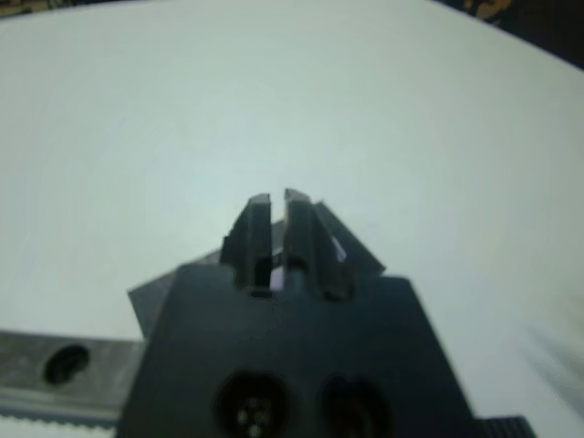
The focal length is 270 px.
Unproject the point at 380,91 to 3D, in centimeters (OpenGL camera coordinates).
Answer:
(12.3, 15.2, -31.7)

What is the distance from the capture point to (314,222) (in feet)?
0.30

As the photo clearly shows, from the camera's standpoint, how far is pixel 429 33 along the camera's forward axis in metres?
0.47

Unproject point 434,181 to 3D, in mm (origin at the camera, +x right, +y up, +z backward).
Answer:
(133, 33, -225)

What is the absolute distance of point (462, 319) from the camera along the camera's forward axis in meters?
0.15

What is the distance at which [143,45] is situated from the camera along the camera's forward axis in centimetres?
34.3

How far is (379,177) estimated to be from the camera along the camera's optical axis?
223mm

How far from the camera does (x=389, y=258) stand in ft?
0.57

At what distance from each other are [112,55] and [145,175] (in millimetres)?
224

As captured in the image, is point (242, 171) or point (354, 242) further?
point (242, 171)

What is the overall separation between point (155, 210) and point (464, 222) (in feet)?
0.73

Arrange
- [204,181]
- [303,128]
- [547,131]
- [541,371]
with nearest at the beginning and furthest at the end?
[541,371], [204,181], [303,128], [547,131]

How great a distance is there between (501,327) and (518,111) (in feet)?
0.98

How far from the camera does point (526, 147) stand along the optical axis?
10.60 inches

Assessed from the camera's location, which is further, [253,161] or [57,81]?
[57,81]

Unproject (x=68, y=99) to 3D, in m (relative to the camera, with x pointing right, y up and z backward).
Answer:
(-0.200, 0.117, -0.257)

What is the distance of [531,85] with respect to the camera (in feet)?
1.22

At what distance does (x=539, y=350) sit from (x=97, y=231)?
0.879 feet

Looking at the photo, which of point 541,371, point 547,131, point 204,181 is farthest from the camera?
point 547,131

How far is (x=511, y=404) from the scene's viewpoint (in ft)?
0.42

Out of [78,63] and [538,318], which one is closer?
[538,318]

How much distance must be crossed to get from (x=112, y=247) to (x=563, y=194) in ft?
1.18

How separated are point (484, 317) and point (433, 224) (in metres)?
0.07
